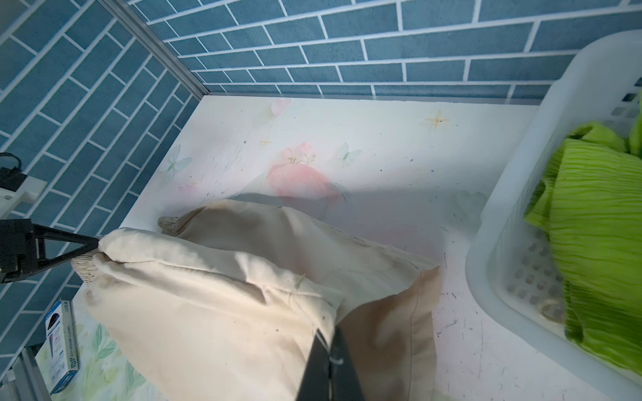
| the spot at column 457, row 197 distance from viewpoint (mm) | 302 |
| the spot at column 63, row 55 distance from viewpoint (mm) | 466 |
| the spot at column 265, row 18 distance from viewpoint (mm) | 399 |
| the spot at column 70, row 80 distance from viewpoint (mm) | 482 |
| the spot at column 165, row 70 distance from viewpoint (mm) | 620 |
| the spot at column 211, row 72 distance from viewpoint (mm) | 609 |
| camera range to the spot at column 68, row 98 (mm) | 486 |
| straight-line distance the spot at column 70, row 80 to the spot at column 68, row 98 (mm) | 35 |
